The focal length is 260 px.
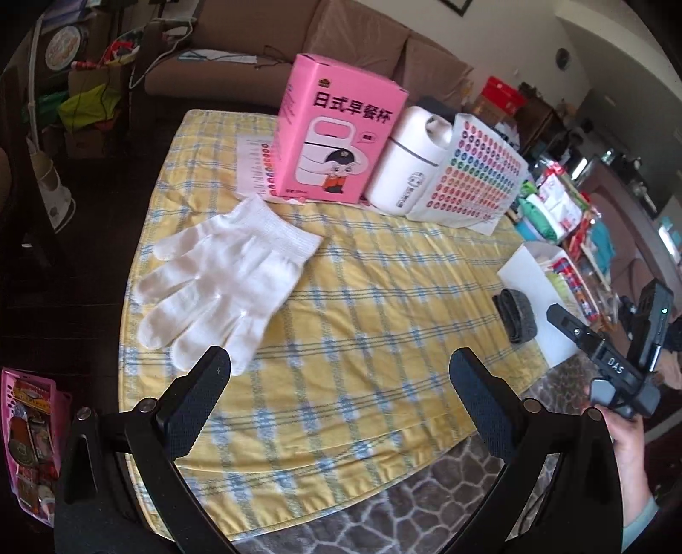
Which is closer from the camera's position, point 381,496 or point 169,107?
point 381,496

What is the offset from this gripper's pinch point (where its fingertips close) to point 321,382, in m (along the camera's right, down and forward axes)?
(-0.012, 0.042, 0.045)

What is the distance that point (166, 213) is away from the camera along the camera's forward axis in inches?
8.01

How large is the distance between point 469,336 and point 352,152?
23.5cm

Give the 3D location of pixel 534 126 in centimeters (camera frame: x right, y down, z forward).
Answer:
(186.7, -141.9, 169.1)

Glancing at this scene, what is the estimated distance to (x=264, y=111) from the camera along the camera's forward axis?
2.575 feet

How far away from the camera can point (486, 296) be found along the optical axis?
1.027ft

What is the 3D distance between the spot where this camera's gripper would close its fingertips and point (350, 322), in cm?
8.6

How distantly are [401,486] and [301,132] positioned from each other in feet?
1.03

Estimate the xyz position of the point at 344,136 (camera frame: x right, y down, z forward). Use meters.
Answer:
(0.005, -0.138, 0.238)

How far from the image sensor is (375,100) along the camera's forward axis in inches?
8.34

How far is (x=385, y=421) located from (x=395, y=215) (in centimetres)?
25.7

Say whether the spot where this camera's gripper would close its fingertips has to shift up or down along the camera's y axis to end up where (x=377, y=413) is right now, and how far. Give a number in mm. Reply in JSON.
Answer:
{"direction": "down", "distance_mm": 68}

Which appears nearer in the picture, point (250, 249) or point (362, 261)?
point (250, 249)

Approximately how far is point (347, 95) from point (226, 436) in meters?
0.28

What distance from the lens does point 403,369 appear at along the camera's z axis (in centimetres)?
20.8

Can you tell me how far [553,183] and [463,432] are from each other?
872 mm

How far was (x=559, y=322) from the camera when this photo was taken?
0.565 feet

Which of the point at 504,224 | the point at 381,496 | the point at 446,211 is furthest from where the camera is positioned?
the point at 504,224

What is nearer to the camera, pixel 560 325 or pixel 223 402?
pixel 223 402

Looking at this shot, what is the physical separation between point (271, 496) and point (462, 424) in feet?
0.55

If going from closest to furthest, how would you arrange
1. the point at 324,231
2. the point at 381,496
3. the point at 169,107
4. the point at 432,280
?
the point at 381,496, the point at 324,231, the point at 432,280, the point at 169,107

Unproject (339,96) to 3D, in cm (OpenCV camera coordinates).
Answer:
(0.0, -16.3, 20.1)

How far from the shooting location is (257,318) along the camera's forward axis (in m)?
0.17

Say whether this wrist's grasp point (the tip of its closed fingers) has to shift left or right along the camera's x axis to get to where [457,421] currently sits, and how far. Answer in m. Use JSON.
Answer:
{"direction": "right", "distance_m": 0.105}

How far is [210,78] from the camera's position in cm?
60.7

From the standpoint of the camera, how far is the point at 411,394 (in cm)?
19.4
